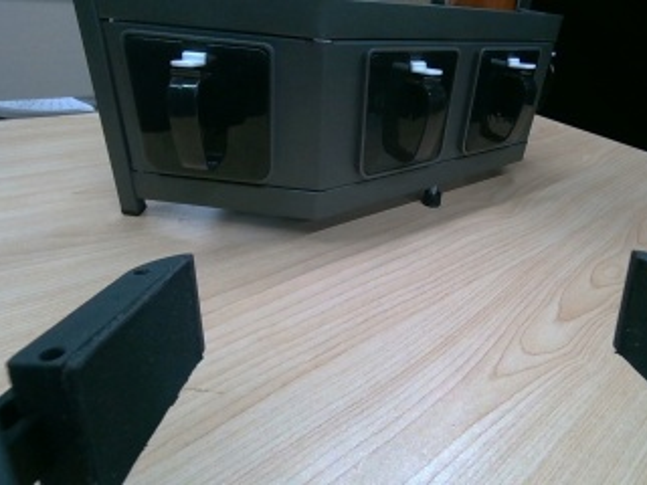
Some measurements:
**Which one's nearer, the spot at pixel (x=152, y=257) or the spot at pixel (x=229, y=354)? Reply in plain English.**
The spot at pixel (x=229, y=354) is closer to the camera.

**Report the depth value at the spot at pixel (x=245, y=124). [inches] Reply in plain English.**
Estimated at 10.9 in.

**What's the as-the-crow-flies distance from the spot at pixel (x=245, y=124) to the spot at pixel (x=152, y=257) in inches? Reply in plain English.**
The distance is about 4.0 in.

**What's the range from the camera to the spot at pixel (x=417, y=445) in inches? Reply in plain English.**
Maybe 7.2 in.

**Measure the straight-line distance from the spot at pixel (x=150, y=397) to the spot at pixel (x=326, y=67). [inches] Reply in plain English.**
It's about 8.8 in.

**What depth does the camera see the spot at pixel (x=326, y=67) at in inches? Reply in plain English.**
It's about 10.1 in away.

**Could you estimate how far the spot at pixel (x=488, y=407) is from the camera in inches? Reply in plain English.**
Looks like 7.9 in.

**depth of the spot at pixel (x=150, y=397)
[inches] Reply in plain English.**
Looks like 3.1 in.

